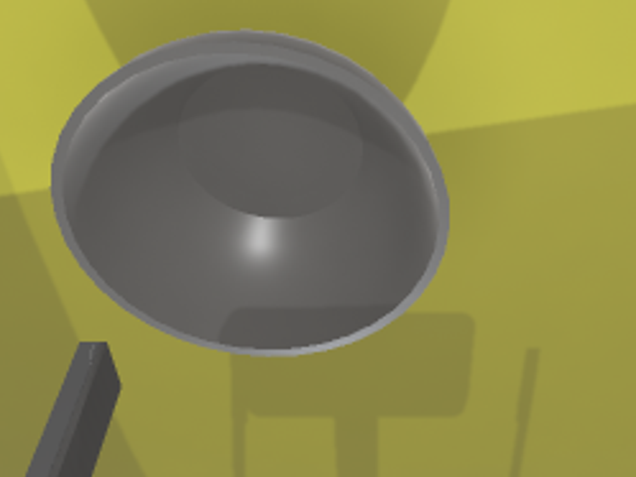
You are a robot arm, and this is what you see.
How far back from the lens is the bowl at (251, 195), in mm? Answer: 273 mm
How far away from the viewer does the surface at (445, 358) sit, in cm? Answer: 32.0 cm
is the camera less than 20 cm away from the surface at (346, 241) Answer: no
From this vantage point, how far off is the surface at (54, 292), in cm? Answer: 31.3 cm
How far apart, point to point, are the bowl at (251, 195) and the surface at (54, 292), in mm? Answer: 89 mm
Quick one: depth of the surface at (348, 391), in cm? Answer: 33.6 cm
